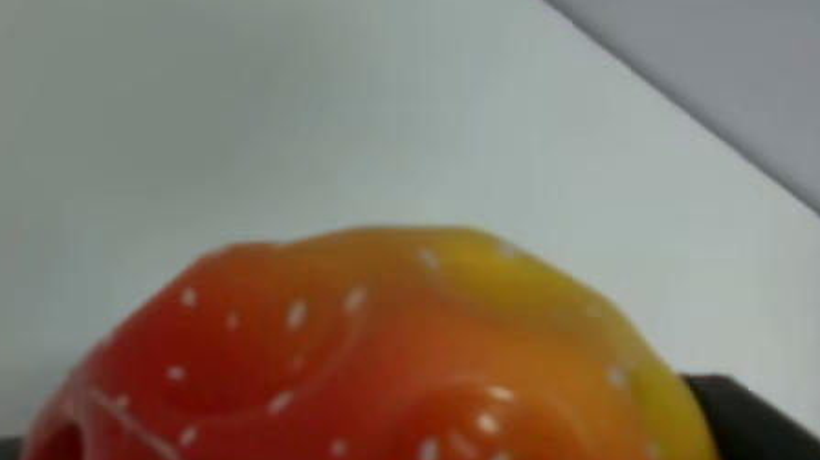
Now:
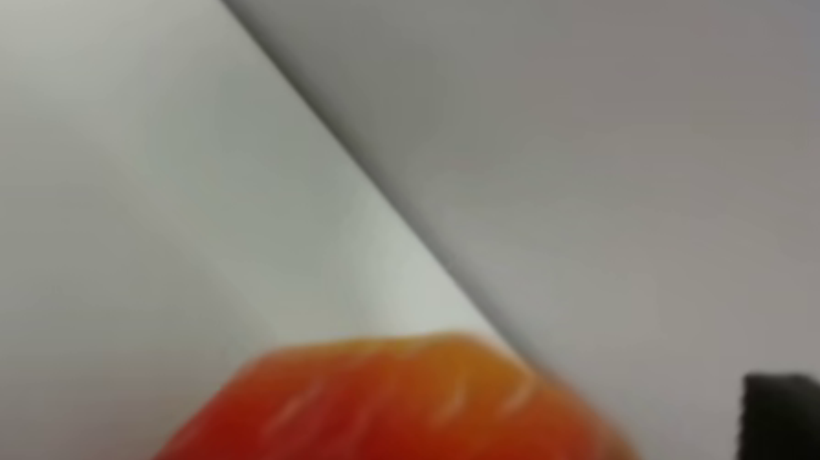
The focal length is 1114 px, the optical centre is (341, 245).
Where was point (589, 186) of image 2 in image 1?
out of view
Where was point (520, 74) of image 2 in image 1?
[773, 76]
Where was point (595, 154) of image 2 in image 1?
out of view
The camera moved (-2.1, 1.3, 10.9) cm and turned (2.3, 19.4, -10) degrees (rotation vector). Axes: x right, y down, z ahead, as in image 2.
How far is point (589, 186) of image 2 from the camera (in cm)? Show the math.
Match in image 1: out of view, so can't triangulate
Depth by eye ≈ 23.4 cm
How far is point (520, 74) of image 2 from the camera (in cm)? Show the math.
Match in image 1: (773, 76)
Lens distortion: small
Without the rotation = (773, 76) rotated by (-2.3, -19.4, 10) degrees = (394, 172)
Disparity in x = 394 - 520 = -126 px
Pixels from centre = 394 - 341 = 53 px
Depth = (focal length · move right - pixels from centre · move ahead) / disparity = (1114 · (-2.1) - 53 · 10.9) / (-126) = (-2339.4 - 577.7) / (-126) = -2917.1 / (-126) = 23.2 cm
